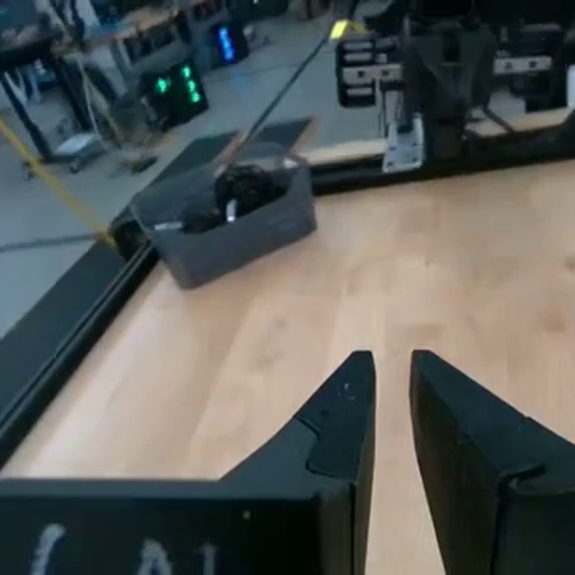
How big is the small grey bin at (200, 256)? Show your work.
Actual span ≈ 18.4 cm
Opposite edges: (154, 245), (308, 177)
Span in pixels = √((308 - 154)² + (245 - 177)²) = 168 px
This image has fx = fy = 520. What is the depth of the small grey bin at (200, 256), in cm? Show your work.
Depth = focal length × actual span / span in pixels = 520 × 18.4 / 168 = 57.0 cm
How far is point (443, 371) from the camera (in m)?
0.095
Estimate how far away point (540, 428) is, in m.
0.072
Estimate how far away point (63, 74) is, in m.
4.115
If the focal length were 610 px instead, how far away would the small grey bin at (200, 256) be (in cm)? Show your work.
Depth = focal length × actual span / span in pixels = 610 × 18.4 / 168 = 66.8 cm
